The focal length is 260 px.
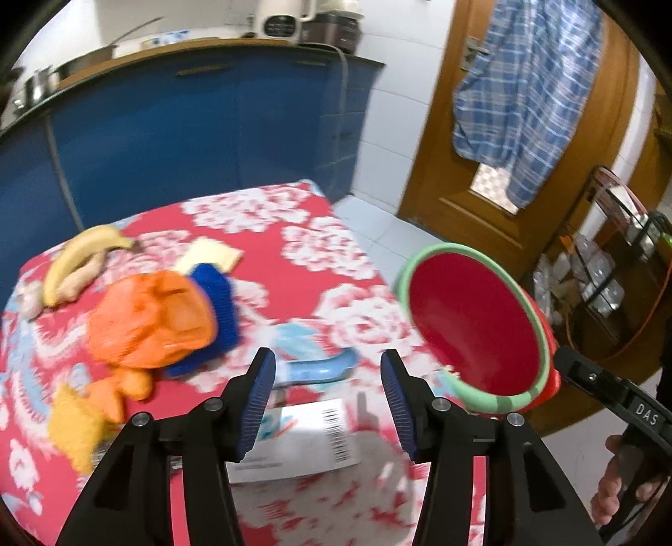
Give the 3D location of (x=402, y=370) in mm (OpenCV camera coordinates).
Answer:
(30, 34, 100)

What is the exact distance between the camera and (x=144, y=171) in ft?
1.397

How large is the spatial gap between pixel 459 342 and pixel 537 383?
236 mm

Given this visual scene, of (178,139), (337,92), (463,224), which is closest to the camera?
(178,139)

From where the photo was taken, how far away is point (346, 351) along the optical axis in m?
0.188

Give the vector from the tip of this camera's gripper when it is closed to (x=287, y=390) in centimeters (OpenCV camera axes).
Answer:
(-3.2, 4.4, 5.4)

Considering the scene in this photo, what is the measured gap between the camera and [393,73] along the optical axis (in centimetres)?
86.2

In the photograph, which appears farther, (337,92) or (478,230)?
(478,230)

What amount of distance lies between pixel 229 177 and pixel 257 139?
5.61 inches

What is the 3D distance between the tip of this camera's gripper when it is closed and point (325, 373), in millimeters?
62

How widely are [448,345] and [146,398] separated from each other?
500 millimetres

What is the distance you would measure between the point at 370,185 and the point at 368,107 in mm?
441

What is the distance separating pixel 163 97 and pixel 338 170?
0.921 meters

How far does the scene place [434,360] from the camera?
0.216 m

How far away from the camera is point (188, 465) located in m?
0.048

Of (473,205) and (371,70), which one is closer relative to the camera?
(371,70)

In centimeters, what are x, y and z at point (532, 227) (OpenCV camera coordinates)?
(95.3, -28.2, 92.3)

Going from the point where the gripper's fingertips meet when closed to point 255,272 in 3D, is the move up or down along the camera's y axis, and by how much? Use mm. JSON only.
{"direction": "up", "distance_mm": 49}

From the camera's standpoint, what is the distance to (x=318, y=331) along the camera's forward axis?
22.2cm

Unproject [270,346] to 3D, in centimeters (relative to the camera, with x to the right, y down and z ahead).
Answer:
(-4.9, 4.9, 20.6)

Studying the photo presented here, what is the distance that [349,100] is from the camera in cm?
88.4

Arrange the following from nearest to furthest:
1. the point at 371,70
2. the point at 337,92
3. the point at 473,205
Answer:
1. the point at 337,92
2. the point at 371,70
3. the point at 473,205

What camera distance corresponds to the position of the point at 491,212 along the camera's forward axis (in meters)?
1.030

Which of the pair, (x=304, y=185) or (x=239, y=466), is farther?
(x=304, y=185)

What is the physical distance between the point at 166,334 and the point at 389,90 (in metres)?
1.293

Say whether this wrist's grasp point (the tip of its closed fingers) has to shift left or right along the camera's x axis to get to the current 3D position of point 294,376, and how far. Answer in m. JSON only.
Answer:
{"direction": "left", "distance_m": 0.026}

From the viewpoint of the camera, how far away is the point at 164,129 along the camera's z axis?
1.327 feet
